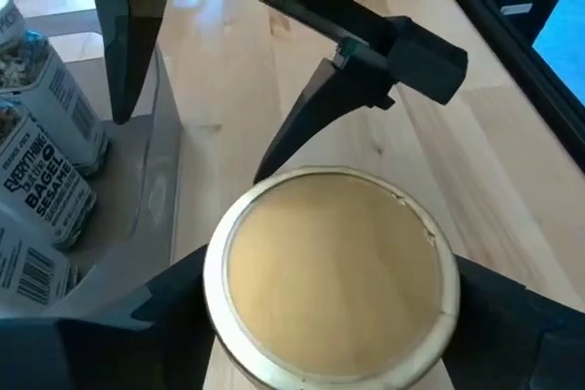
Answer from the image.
> Say how far the tool tip is from the lid at pixel (x=332, y=272). Measure in inches. Reply in plain English.
The gap from the gripper tips to the lid at pixel (x=332, y=272) is around 1.2 inches.
